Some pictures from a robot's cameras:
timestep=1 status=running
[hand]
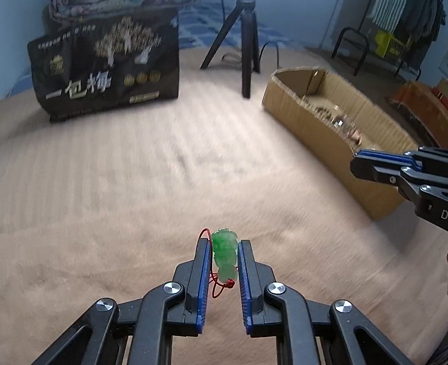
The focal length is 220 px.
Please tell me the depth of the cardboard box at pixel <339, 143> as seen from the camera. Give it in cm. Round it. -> 24
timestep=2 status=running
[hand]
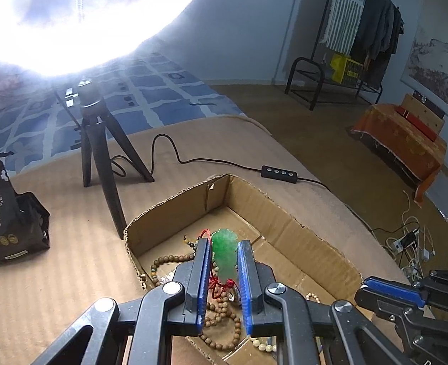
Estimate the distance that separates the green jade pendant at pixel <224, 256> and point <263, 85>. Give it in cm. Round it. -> 199
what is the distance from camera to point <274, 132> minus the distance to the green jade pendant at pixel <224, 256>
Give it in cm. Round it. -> 112
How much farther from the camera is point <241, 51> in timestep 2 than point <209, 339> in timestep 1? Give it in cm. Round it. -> 140
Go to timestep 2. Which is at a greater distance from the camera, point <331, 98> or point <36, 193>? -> point <331, 98>
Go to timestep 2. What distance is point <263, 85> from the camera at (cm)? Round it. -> 185
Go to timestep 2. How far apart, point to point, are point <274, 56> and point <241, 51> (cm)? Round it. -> 36
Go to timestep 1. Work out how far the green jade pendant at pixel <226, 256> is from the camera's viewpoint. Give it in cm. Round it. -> 11
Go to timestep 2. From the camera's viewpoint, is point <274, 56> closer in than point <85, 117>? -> Nope.
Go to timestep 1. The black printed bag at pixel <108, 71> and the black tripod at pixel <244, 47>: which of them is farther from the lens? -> black tripod
